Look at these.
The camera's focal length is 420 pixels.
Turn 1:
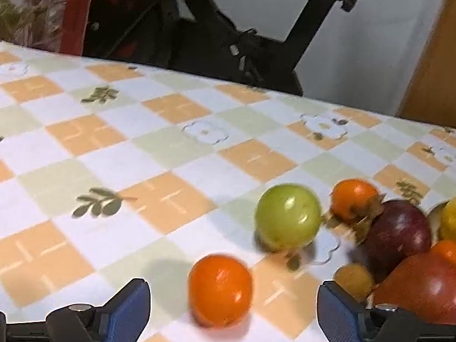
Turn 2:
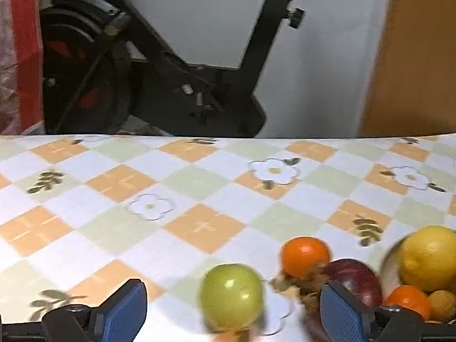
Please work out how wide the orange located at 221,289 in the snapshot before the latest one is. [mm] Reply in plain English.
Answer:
My estimate is 36 millimetres.
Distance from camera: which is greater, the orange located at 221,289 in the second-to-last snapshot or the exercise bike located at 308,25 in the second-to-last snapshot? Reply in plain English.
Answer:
The farther one is the exercise bike.
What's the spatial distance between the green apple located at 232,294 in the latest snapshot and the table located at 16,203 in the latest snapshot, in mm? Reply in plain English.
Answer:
About 247 millimetres apart.
